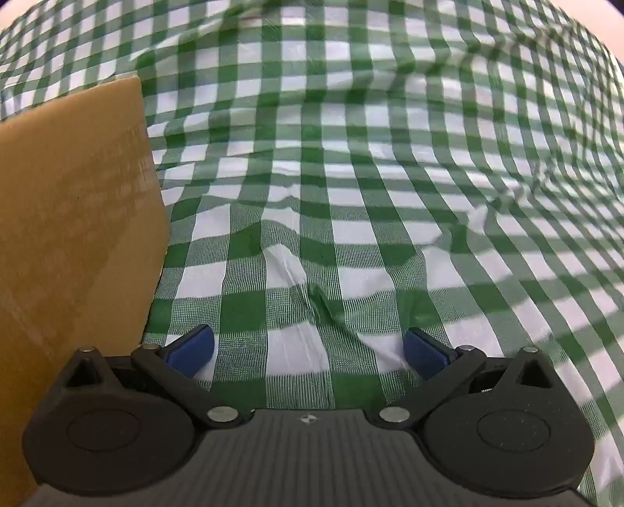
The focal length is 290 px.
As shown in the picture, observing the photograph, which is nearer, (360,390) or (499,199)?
(360,390)

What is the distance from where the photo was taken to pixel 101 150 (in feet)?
0.32

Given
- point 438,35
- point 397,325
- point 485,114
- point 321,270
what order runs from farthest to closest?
point 485,114, point 438,35, point 321,270, point 397,325

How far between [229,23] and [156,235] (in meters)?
0.32

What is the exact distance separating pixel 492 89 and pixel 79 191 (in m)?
0.50

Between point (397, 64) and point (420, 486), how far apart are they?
1.373ft

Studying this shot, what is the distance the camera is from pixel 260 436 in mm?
50

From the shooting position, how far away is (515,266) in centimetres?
18.2

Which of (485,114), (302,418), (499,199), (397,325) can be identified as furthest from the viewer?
(485,114)

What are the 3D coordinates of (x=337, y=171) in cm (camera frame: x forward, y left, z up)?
(29.9, -3.0, 9.6)

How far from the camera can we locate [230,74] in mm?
313

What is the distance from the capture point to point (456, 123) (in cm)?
34.1

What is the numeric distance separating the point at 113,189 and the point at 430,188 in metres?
0.27

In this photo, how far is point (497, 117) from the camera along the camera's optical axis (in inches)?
13.18

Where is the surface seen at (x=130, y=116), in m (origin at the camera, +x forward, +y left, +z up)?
(0.119, 0.096, 0.078)

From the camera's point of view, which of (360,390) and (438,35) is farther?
(438,35)

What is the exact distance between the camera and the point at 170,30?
0.888ft

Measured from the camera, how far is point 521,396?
0.171ft

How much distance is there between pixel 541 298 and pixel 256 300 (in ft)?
0.65

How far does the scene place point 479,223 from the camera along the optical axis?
22.0 centimetres

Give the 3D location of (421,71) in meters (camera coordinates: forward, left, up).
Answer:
(0.316, -0.155, 0.261)

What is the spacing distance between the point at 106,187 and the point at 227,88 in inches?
10.96

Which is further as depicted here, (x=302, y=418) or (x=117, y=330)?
(x=117, y=330)
